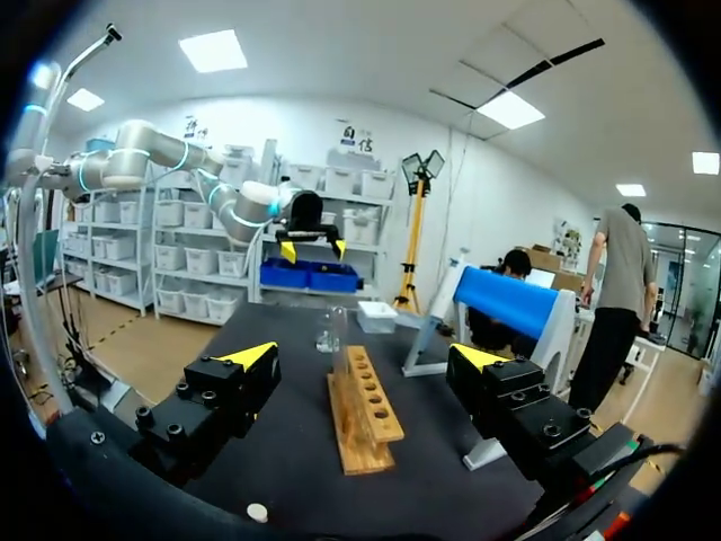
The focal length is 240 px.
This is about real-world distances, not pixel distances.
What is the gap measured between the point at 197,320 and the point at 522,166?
472.8 cm

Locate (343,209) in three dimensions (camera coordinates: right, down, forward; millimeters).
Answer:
(-228, -568, 2410)

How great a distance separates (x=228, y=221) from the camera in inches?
22.34

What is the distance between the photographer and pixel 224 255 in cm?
188.6

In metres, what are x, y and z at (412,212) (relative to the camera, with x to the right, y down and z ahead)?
(0.545, -0.590, 2.643)

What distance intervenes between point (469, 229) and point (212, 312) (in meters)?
3.071

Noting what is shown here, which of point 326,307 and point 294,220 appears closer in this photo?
point 294,220

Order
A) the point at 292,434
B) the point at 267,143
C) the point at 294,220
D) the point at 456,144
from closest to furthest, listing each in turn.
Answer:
the point at 292,434
the point at 294,220
the point at 267,143
the point at 456,144

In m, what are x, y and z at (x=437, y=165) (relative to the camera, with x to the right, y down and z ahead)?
(0.631, -0.861, 1.881)

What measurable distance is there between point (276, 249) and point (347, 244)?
34.33 inches

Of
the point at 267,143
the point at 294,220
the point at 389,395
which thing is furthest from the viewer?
the point at 267,143

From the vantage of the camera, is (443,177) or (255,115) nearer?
(255,115)

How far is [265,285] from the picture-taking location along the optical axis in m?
1.929

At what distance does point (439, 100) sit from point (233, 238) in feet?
8.372

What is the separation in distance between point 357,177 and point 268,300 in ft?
4.794

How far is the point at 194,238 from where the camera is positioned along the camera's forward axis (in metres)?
2.162

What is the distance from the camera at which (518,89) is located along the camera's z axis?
1.419m

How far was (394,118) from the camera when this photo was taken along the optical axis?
8.054ft

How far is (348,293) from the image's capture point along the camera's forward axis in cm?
205.8

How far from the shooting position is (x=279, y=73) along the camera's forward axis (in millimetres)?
1751

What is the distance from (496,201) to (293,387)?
336.4 centimetres

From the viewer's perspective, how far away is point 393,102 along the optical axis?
7.428ft

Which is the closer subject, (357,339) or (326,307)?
(357,339)
